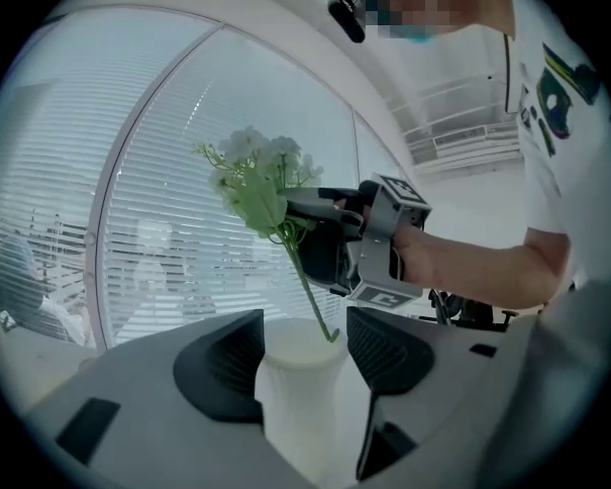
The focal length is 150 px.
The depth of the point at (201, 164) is 0.381 meters.
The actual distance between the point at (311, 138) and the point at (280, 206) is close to 0.716 meters.
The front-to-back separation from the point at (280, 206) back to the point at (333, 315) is 0.564 meters.
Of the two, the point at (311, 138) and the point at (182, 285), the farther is the point at (311, 138).
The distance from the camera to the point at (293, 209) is 0.170 meters.
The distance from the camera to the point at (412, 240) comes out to 0.144 meters.
